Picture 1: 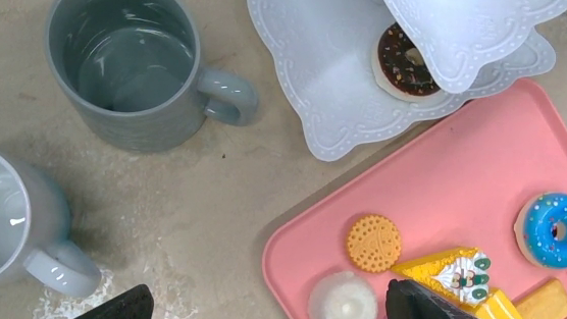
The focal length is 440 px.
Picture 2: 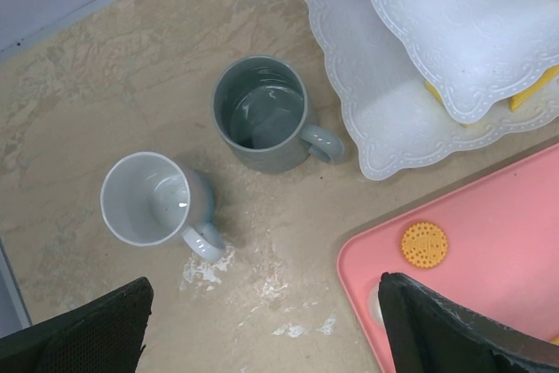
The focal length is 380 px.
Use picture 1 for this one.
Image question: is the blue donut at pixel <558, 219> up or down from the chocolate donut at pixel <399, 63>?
down

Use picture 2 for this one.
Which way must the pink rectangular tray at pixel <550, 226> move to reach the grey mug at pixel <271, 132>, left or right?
left

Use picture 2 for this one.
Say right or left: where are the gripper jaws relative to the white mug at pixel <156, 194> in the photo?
right

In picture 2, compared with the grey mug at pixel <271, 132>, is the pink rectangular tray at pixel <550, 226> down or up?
down

